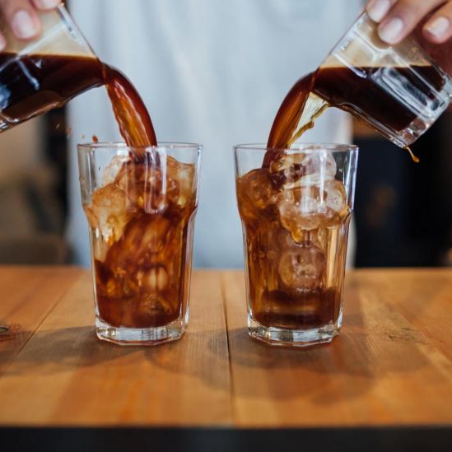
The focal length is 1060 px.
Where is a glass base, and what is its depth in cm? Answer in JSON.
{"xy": [293, 333], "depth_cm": 72.3}
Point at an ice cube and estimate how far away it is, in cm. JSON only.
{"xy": [108, 212], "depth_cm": 71.6}
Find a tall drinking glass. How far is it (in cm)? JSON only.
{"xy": [141, 237], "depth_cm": 71.5}
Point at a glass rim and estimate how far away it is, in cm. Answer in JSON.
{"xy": [125, 146], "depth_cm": 70.8}
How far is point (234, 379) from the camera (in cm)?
65.2
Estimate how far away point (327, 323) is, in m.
0.730
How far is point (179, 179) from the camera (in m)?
0.725
